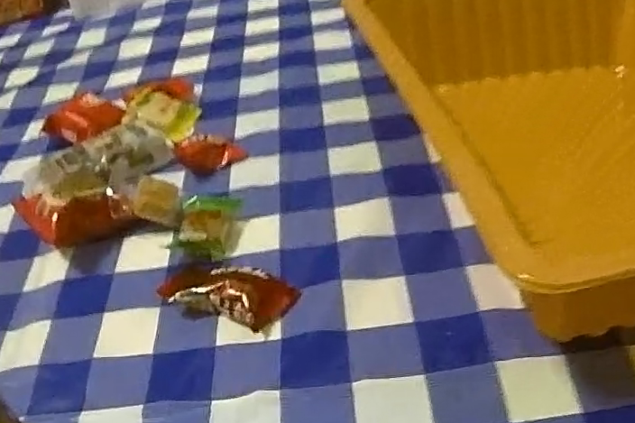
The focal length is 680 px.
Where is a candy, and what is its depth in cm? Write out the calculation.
Position in the image: (230, 295)
Endpoints: (167, 277), (288, 310)
Apparent size = sqrt((288 - 167)^2 + (310 - 277)^2) = 125 px
Real size ≈ 5.8 cm
Depth = focal length * real size / apparent size = 680 * 5.8 / 125 = 31.6 cm
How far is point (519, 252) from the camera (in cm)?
19.9
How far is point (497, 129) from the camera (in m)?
0.36
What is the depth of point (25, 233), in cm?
37.2
